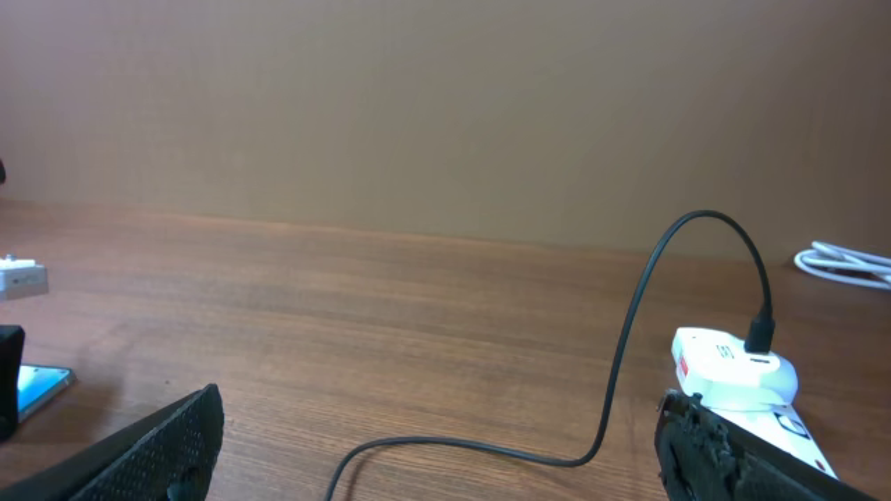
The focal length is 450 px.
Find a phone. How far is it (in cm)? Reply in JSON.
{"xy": [45, 380], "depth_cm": 36.1}
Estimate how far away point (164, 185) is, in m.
0.718
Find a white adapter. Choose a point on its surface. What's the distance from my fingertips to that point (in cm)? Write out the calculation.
Where the fingertips would meet: pixel (440, 415), depth ≈ 9.5 cm
White adapter: pixel (744, 382), depth ≈ 29.9 cm
Ahead = object depth - fingertip depth = 29.9 - 9.5 = 20.4 cm
Right of the fingertips ≈ 20.3 cm
Down from the fingertips ≈ 5.4 cm
Straight-line distance = √(ahead² + right² + down²) = √(20.4² + 20.3² + 5.4²) = 29.3 cm
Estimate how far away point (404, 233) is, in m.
0.656
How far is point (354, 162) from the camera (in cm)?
63.1
